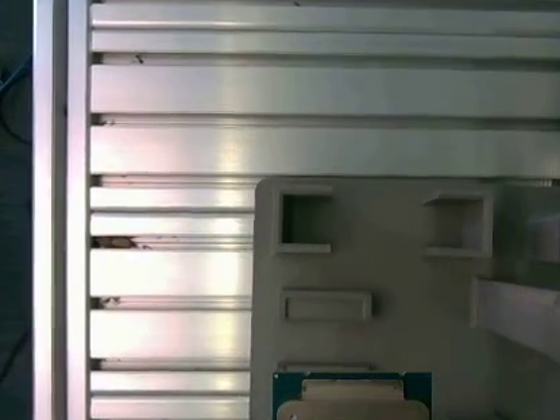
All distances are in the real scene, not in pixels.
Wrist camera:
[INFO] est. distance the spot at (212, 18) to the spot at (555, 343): 28.3 centimeters
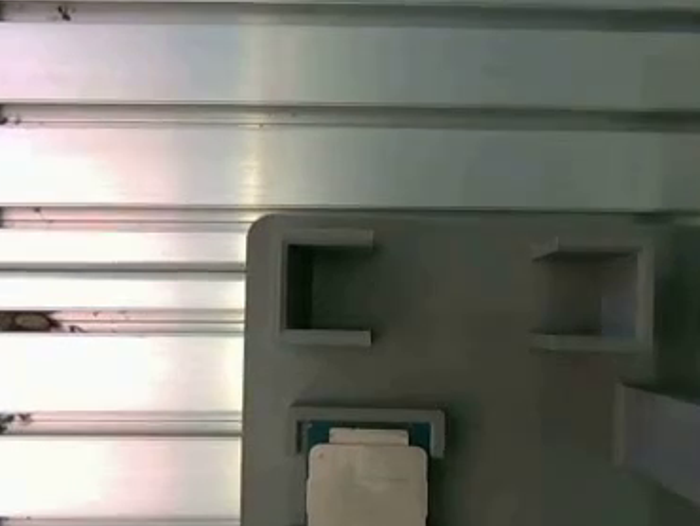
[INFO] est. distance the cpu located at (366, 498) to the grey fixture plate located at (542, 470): 6.9 centimeters
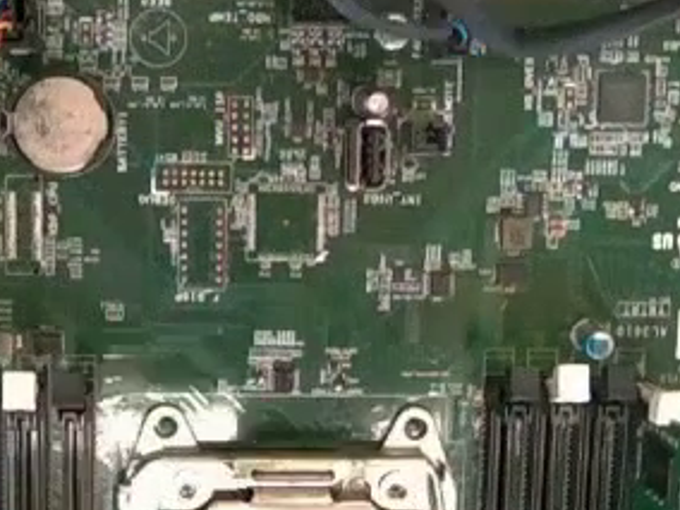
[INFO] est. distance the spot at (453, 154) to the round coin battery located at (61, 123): 8.6 centimeters
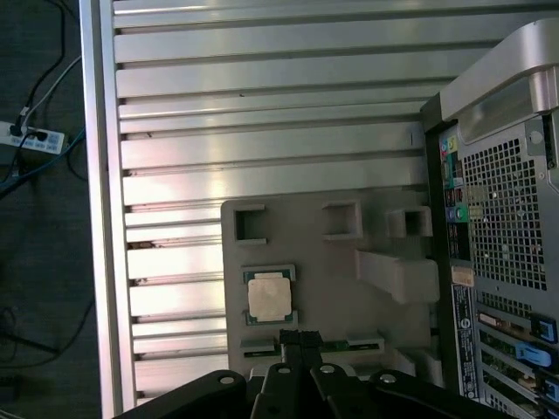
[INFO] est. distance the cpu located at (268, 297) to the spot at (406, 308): 15.0 centimeters
